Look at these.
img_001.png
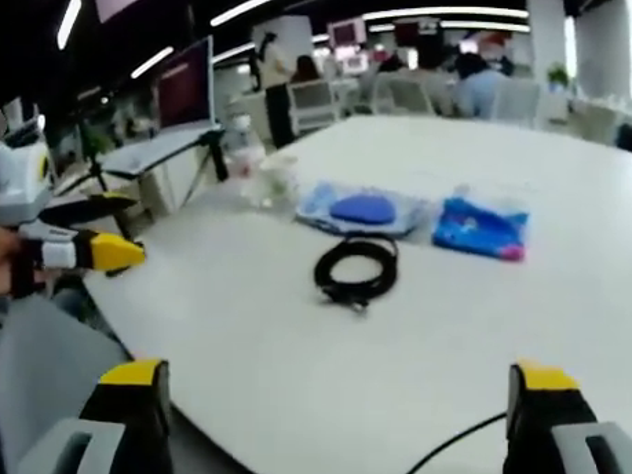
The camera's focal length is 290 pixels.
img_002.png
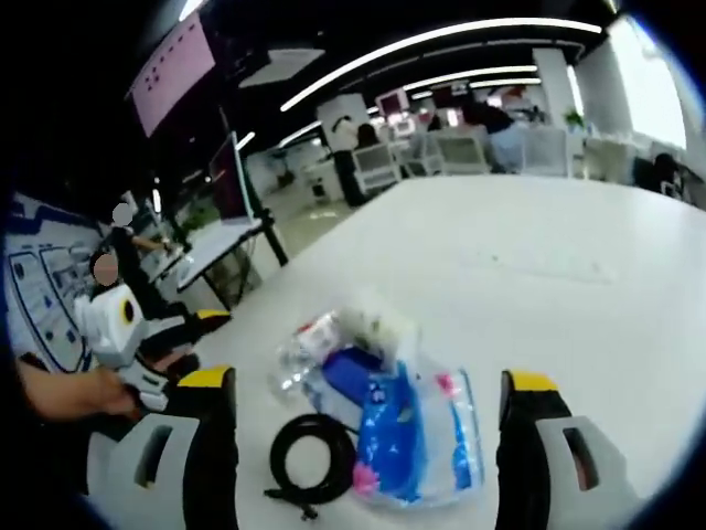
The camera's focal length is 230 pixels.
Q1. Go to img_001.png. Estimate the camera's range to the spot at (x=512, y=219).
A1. 0.33 m

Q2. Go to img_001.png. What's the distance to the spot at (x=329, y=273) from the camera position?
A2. 0.36 m

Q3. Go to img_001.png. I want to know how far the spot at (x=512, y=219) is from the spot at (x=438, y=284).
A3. 0.15 m

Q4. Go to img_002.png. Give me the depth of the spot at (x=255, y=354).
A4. 0.36 m

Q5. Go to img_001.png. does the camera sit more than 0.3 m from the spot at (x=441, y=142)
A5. yes

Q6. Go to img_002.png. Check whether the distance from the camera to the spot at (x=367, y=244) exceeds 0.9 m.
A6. no

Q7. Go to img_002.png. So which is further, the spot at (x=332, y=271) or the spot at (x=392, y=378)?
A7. the spot at (x=332, y=271)

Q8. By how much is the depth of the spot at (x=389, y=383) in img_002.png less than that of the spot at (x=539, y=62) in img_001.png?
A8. 3.12 m

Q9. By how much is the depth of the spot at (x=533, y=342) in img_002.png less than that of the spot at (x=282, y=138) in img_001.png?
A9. 3.32 m

